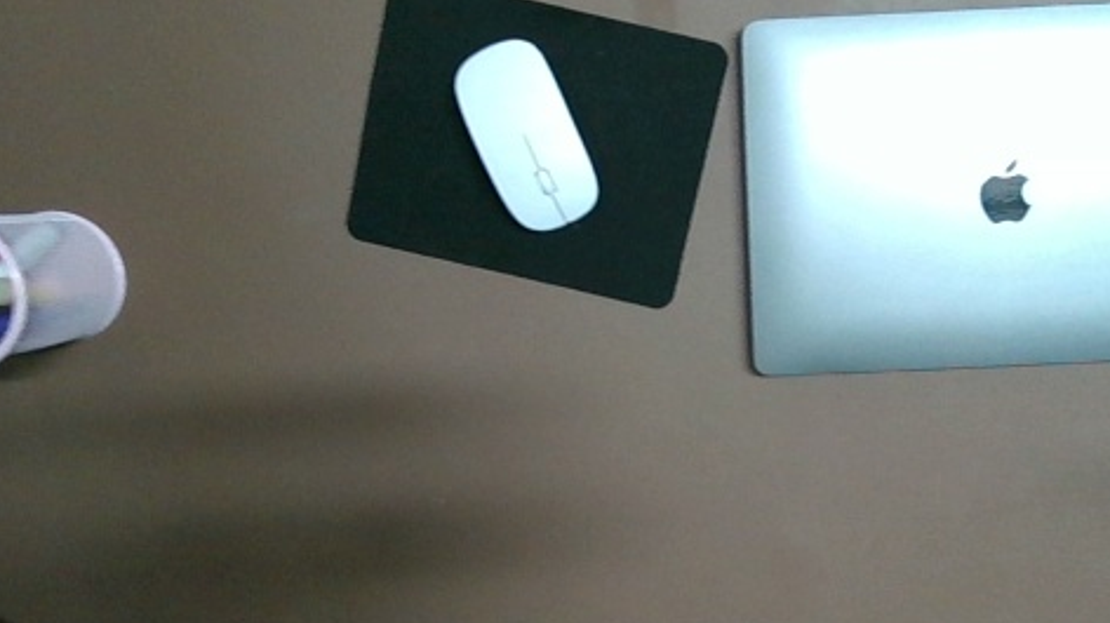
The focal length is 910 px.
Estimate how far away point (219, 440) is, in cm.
57.9
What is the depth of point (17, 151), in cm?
55.5
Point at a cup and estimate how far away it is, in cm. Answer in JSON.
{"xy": [71, 292], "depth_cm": 52.4}
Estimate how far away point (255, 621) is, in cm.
59.6
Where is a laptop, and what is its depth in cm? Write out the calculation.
Pixel: (991, 186)
Edge pixels: (999, 11), (1016, 363)
Size in the image = √((1016 − 999)² + (363 − 11)²) = 352 px
Actual size ≈ 20.8 cm
Distance from the camera = focal length × actual size ÷ size in the image = 910 × 20.8 ÷ 352 = 53.8 cm
